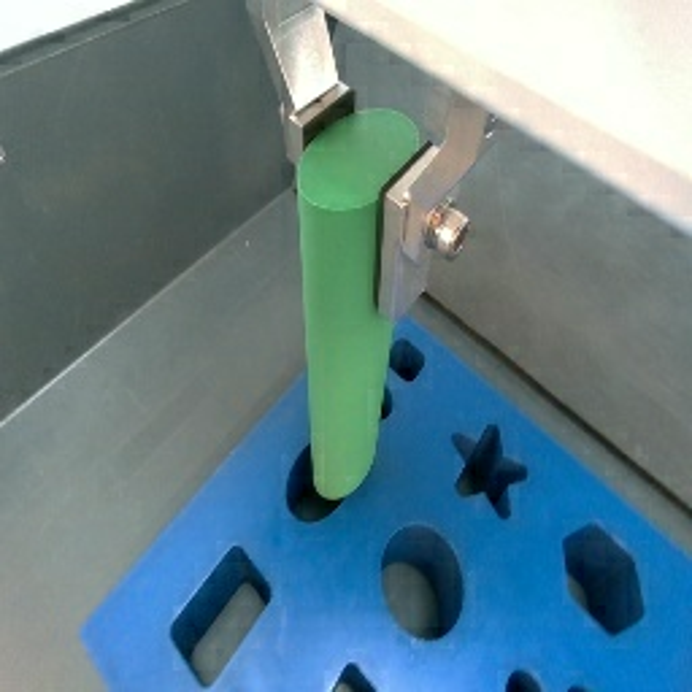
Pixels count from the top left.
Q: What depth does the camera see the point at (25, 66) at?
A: around 9.7 inches
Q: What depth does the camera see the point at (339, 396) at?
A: around 6.4 inches
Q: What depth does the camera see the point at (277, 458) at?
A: around 9.5 inches
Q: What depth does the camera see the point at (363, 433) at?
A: around 7.3 inches
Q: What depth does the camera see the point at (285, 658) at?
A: around 7.6 inches
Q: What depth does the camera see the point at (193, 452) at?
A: around 11.5 inches
